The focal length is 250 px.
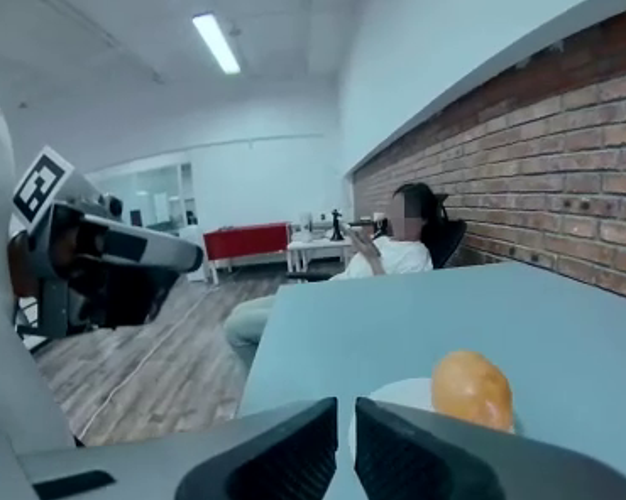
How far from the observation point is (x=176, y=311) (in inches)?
100.86

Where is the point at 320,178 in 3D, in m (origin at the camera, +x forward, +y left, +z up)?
(3.889, -0.104, 1.109)

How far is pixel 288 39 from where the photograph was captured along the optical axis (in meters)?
2.717

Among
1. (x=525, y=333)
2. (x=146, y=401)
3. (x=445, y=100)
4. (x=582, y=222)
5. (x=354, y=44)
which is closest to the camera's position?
(x=525, y=333)

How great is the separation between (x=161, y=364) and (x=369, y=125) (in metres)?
2.495

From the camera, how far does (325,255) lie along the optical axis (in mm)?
3870

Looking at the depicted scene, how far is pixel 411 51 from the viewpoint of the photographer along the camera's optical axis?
43.47 inches

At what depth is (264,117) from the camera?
3.728 meters

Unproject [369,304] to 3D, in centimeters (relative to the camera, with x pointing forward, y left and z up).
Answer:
(53.1, -12.1, -11.9)

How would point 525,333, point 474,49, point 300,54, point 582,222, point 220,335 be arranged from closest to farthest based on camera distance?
point 525,333 → point 582,222 → point 474,49 → point 220,335 → point 300,54

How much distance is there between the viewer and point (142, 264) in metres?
0.185

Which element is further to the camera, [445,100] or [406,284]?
[445,100]

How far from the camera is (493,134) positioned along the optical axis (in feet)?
2.594

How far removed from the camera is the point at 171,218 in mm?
5468

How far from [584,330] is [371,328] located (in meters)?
0.383

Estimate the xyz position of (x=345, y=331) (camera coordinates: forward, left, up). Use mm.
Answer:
(427, -56, -144)

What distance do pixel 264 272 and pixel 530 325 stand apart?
3.621 metres

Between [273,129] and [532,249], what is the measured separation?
3.847 metres

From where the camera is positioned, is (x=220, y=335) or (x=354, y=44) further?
(x=354, y=44)

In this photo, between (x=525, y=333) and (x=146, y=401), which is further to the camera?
(x=146, y=401)

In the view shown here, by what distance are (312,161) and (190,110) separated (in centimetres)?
210.5

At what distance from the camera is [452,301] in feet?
1.593

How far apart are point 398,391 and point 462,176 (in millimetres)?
1102
